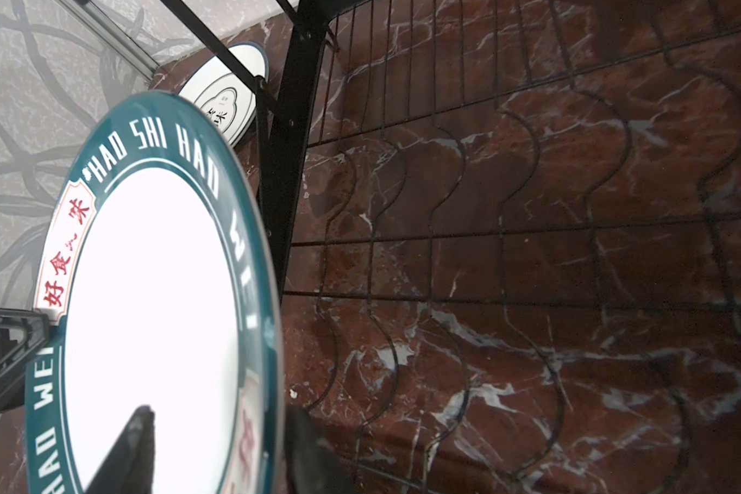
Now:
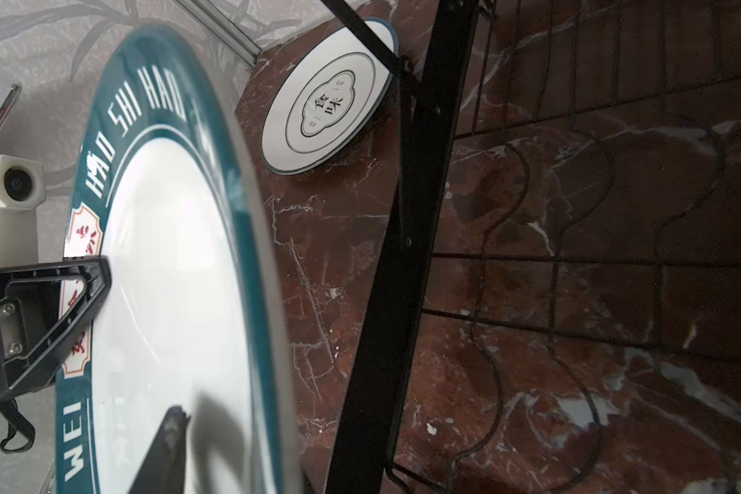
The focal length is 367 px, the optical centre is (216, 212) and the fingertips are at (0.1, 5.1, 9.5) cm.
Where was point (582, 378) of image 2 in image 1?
[391, 332]
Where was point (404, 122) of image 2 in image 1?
[262, 134]
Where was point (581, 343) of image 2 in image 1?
[391, 304]
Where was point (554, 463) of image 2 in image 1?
[375, 401]
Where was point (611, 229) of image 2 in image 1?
[405, 214]
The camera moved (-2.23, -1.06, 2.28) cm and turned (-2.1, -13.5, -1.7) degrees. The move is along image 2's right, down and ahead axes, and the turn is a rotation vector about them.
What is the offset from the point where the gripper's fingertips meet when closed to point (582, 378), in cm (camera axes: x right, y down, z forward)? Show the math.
Match in image 1: (391, 332)
Lens distortion: small
With the camera's turn undone = (391, 332) rotated by (2.1, 13.5, 1.7) degrees = (505, 342)
Shift in x = 505 - 582 = -77 px
Pixels from centre = 505 - 216 = 289 px
Depth = (focal length * move right - pixels from centre * move ahead) / shift = (367 * (-2.23) - 289 * 2.28) / (-77) = (-818.41 - 658.92) / (-77) = -1477.33 / (-77) = 19.2 cm
Right of the camera ≈ 19.3 cm
Down from the camera ≈ 8.1 cm
Offset = (right, down, depth) - fingertips = (19.3, 8.1, 19.2) - (0.1, 5.1, 9.5) = (19.2, 3.0, 9.7) cm
Between the fingers? no
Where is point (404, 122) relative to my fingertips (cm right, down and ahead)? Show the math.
Match in image 1: (262, 134)
Lens distortion: small
With the camera's turn undone = (262, 134) rotated by (2.1, 13.5, 1.7) degrees = (358, 117)
Shift in x = 358 - 404 = -46 px
Pixels from centre = 358 - 216 = 142 px
Depth = (focal length * move right - pixels from centre * move ahead) / shift = (367 * (-2.23) - 142 * 2.28) / (-46) = (-818.41 - 323.76) / (-46) = -1142.17 / (-46) = 24.8 cm
Right of the camera ≈ 12.8 cm
Down from the camera ≈ -5.7 cm
Offset = (right, down, depth) - fingertips = (12.8, -5.7, 24.8) - (0.1, 5.1, 9.5) = (12.7, -10.8, 15.3) cm
Between the fingers? no
